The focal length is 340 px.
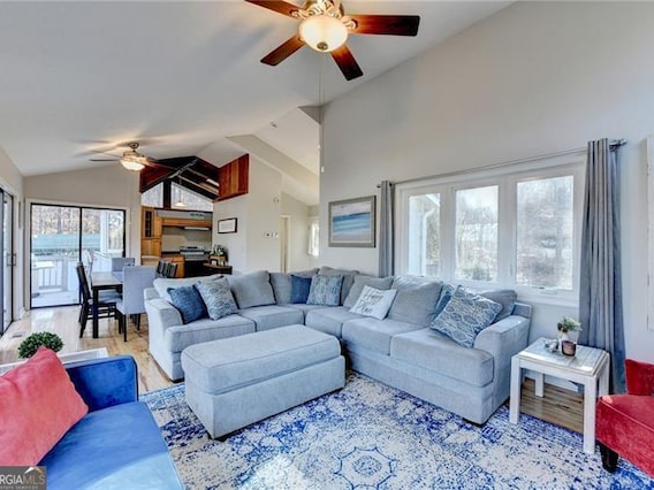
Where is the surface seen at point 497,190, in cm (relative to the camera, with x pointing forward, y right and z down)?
(335, 176, -56)

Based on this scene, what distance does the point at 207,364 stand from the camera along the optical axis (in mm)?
2305

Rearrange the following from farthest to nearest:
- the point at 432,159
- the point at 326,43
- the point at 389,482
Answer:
the point at 432,159, the point at 326,43, the point at 389,482

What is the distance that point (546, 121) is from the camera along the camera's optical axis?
2910 millimetres

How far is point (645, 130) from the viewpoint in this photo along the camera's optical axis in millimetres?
2379

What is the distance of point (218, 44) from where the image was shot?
309 centimetres

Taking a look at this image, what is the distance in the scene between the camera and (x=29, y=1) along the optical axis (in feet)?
6.66

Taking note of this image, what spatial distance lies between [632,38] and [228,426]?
160 inches

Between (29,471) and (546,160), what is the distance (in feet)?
12.3

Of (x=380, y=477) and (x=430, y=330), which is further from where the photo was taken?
(x=430, y=330)

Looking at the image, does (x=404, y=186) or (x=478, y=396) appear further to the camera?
(x=404, y=186)

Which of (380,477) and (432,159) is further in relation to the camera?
(432,159)

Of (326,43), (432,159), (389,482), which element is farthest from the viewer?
(432,159)

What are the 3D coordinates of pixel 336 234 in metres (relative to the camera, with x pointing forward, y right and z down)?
(5.36, 0.17, -0.18)

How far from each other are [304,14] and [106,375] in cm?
250

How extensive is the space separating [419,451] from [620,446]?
107cm

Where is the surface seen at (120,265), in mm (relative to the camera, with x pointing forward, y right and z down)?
(6992, -4154, 407)

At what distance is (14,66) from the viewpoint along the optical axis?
258 cm

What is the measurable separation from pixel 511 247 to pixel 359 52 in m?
2.82

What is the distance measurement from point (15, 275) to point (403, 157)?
21.6ft

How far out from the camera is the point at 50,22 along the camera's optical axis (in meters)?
2.24

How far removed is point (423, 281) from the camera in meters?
3.81

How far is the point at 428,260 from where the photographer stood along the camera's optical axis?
13.4 feet
